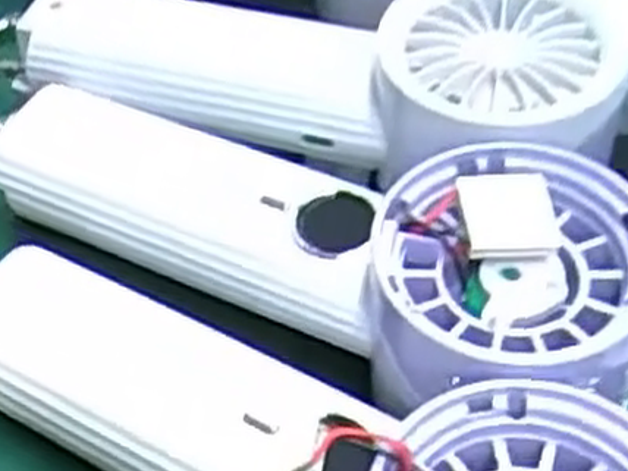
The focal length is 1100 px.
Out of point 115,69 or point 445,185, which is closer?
point 445,185

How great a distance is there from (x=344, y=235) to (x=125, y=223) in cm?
5.9

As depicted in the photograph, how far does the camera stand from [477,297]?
250mm

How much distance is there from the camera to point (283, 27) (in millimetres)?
325

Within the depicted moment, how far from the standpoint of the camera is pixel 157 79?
0.977 feet

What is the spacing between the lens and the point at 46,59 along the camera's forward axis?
12.36 inches

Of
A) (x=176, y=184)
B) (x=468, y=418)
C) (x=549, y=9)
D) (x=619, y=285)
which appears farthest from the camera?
(x=176, y=184)

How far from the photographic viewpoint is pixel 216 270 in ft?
0.906

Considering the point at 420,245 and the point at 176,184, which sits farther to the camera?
the point at 176,184

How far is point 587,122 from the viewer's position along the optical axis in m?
0.273

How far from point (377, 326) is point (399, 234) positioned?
0.072ft

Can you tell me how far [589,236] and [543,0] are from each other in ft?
0.232

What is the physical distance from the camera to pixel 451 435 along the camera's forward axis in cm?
22.7

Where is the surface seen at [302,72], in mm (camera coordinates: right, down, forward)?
(-4, -53, 358)

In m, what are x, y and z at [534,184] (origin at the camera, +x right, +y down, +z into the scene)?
(0.052, -0.012, 0.260)

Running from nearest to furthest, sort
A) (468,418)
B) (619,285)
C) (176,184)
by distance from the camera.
(468,418) → (619,285) → (176,184)

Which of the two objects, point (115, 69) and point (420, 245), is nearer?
point (420, 245)

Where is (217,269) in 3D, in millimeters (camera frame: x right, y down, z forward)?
(-24, 8, 276)

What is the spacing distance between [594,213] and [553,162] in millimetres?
15

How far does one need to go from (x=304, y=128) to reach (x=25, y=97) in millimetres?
91

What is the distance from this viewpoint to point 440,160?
0.264 metres

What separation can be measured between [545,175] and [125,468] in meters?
0.118

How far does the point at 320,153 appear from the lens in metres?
0.303
